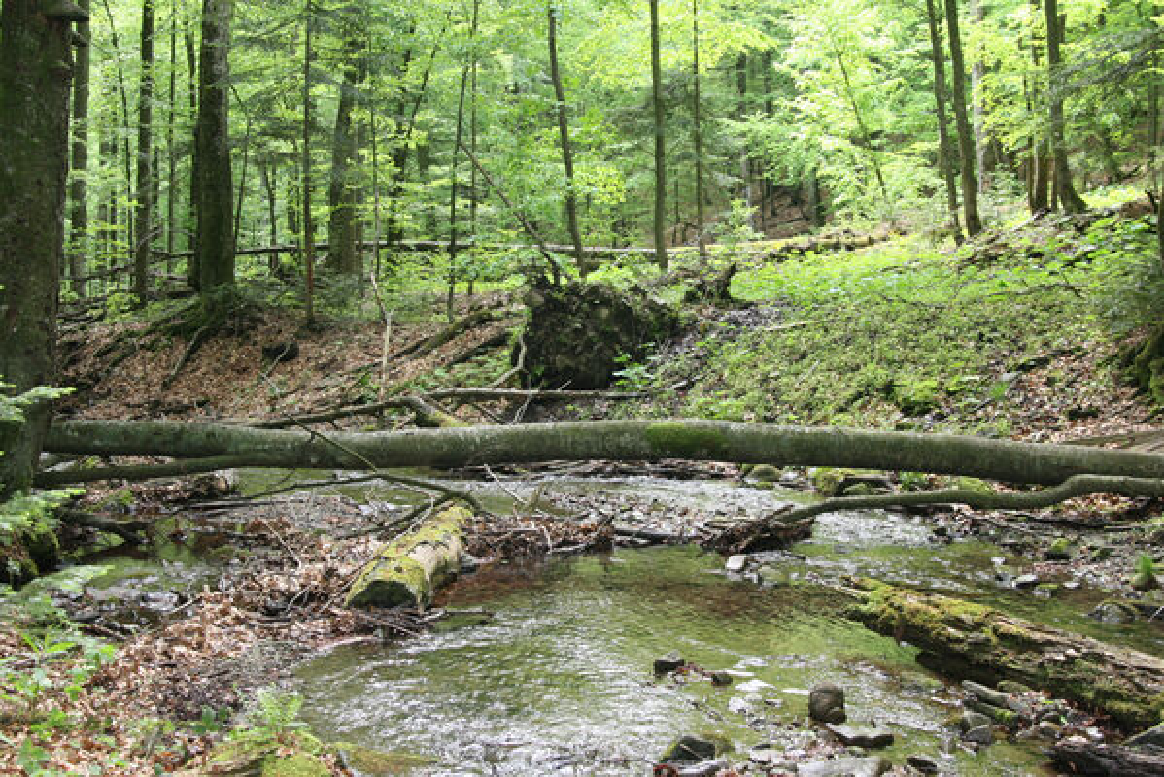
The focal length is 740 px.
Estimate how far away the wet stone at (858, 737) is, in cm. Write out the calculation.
Endpoints: (822, 729), (894, 736)
True span ~ 35.9 cm
Span in the image = sqrt((894 - 822)**2 + (736 - 729)**2) = 72 px
Depth = focal length * true span / span in the image = 740 * 35.9 / 72 = 369.0 cm
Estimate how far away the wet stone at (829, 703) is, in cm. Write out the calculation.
Endpoints: (827, 682), (827, 723)
True span ~ 21.9 cm
Span in the image = 723 - 682 = 41 px
Depth = focal length * true span / span in the image = 740 * 21.9 / 41 = 395.3 cm
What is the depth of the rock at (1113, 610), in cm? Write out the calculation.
Endpoints: (1089, 614), (1137, 614)
True span ~ 33.5 cm
Span in the image = 1137 - 1089 = 48 px
Depth = focal length * true span / span in the image = 740 * 33.5 / 48 = 516.5 cm
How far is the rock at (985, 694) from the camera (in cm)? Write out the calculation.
Endpoints: (961, 685), (1008, 703)
True span ~ 28.5 cm
Span in the image = sqrt((1008 - 961)**2 + (703 - 685)**2) = 50 px
Depth = focal length * true span / span in the image = 740 * 28.5 / 50 = 421.8 cm
